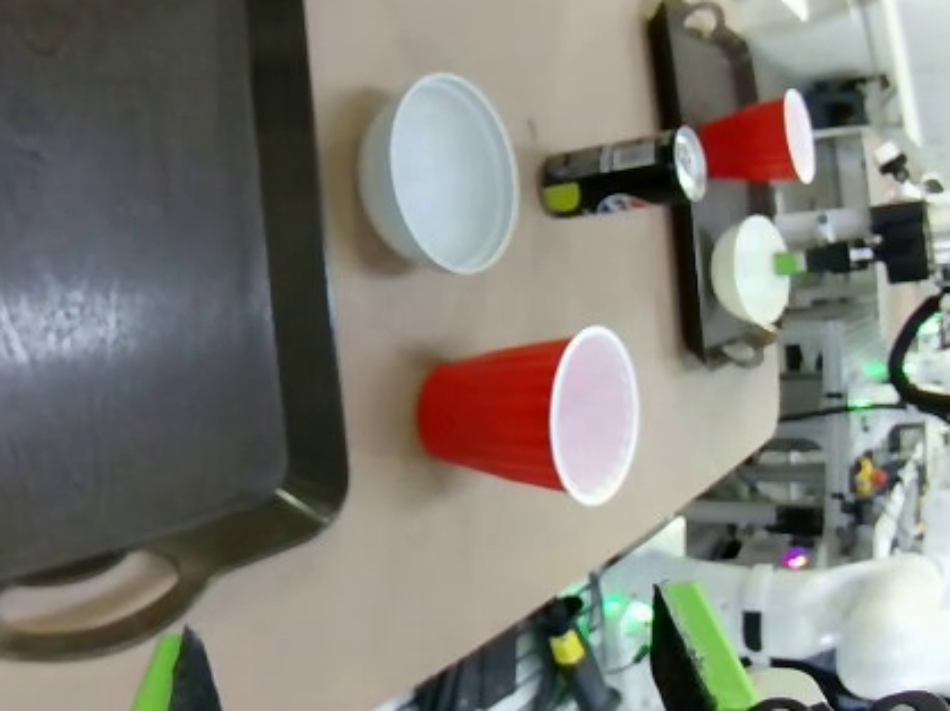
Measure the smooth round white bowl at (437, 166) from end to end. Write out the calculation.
Physical size ≈ 11.2 cm
Endpoints: (438, 76), (438, 266)
Size in pixels = 266 - 76 = 190 px
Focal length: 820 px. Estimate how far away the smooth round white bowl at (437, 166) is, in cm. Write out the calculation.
Distance = focal length * physical size / size in pixels = 820 * 11.2 / 190 = 48.3 cm
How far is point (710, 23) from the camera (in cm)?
84.5
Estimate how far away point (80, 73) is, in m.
0.339
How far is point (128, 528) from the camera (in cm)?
34.9
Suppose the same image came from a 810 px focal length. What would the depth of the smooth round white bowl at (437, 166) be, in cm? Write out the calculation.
Distance = focal length * physical size / size in pixels = 810 * 11.2 / 190 = 47.7 cm
